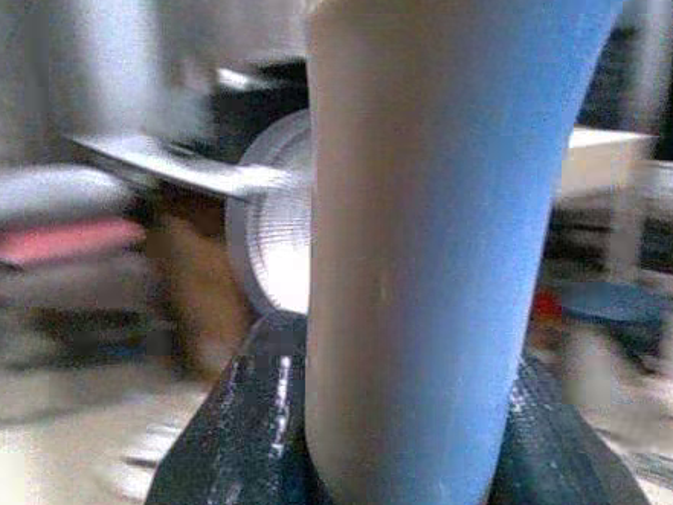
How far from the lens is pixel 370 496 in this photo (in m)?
0.059

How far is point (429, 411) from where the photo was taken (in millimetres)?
55

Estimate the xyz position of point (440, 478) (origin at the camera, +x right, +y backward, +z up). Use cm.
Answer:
(1.0, -5.8, -2.1)

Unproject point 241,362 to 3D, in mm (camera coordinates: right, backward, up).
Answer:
(-11, -72, -13)

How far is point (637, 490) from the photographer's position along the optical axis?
62 millimetres

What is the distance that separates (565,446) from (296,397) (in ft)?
0.092

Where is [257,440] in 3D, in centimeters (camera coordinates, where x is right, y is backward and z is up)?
(-0.8, -6.1, -1.9)

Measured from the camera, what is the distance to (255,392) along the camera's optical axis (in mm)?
67

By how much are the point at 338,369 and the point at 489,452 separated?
17 mm

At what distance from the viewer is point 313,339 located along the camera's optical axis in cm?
6.0

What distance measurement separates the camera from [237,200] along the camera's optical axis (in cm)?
93.3

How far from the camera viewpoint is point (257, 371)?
0.070 meters

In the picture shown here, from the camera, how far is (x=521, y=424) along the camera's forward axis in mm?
65

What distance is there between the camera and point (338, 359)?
0.187 ft

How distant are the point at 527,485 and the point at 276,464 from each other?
24 mm
